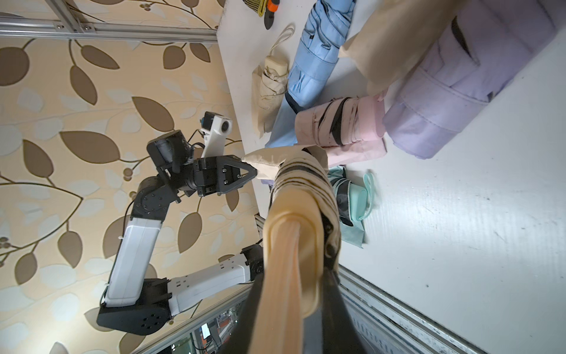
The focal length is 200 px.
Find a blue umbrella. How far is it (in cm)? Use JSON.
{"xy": [327, 26], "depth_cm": 26.7}
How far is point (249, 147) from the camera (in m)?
0.754
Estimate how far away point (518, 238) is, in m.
0.182
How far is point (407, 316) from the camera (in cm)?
31.1
